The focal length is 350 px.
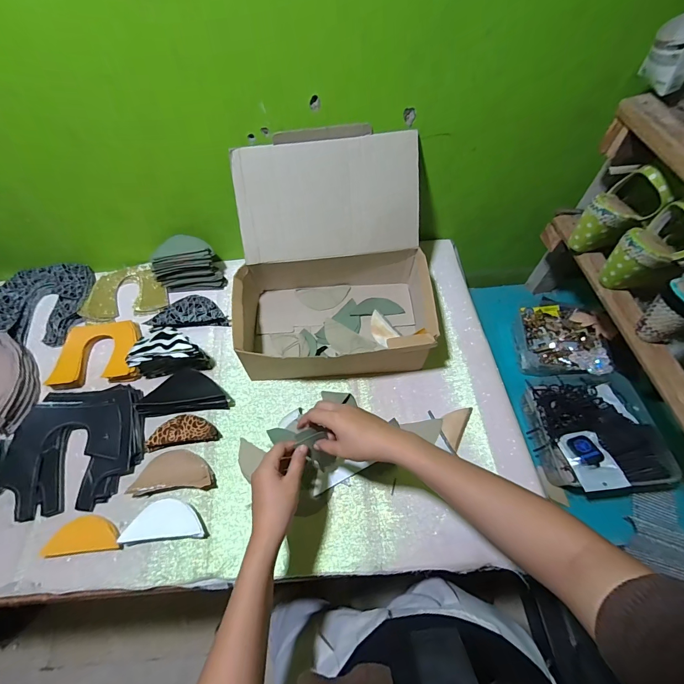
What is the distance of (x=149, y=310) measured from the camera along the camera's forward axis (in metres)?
0.691

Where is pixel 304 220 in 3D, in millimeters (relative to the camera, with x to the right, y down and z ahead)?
(-68, -217, 613)

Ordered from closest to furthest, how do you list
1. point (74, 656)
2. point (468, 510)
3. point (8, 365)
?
point (468, 510) < point (8, 365) < point (74, 656)

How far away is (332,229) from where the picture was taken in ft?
2.023

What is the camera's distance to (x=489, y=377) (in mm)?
611

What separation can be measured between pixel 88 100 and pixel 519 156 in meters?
0.711

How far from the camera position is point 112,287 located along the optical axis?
71.5 centimetres

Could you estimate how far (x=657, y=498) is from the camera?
634 millimetres

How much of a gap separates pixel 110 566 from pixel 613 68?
3.364 feet

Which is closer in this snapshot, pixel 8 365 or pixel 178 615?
pixel 8 365

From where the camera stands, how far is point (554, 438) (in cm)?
63.1

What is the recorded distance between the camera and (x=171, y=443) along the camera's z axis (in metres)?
0.551

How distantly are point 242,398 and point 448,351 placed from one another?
0.379 meters

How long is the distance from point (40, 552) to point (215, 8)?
777 millimetres

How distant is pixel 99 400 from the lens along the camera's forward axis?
56.3 centimetres

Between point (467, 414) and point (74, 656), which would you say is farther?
point (74, 656)

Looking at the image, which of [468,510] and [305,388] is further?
[305,388]

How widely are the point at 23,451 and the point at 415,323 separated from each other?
698mm

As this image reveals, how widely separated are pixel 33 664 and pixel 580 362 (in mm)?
1576

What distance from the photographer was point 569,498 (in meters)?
0.642

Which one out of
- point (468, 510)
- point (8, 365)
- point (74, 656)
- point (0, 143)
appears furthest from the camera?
point (74, 656)

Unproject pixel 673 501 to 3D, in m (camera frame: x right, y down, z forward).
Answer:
(0.564, 0.272, 0.627)

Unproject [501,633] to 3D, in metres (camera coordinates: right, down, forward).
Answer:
(0.177, 0.325, 0.402)
